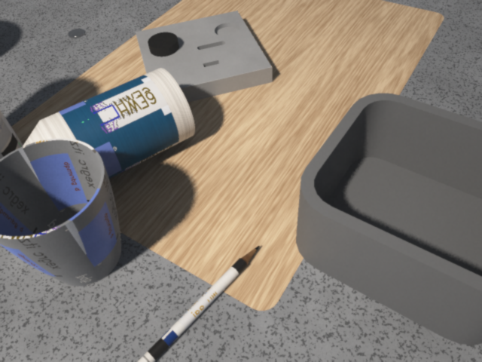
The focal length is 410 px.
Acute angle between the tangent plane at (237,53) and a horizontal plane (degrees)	0
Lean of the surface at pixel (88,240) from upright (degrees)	7
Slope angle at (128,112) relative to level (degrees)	34
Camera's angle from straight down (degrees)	40
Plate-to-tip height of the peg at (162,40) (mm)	9
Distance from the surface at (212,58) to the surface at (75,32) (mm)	190
